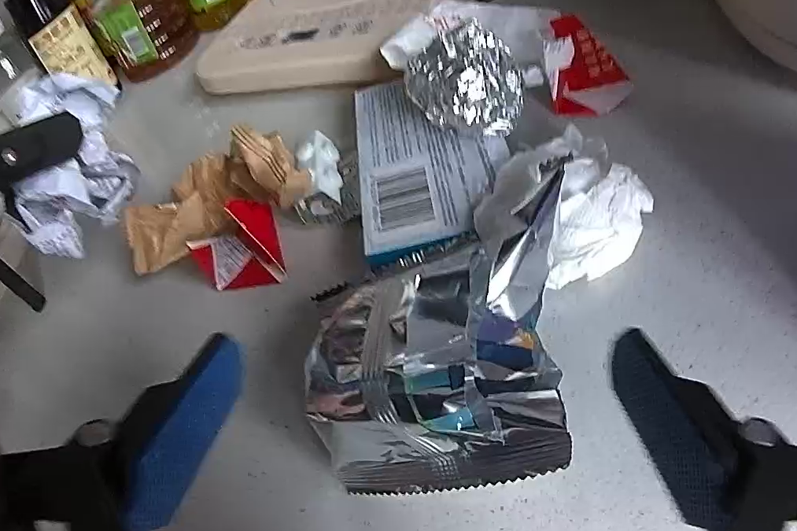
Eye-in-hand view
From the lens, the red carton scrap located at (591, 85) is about 22.7 cm away.
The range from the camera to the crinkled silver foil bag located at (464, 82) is 17.5 cm.
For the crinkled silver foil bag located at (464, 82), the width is 4.7 cm.
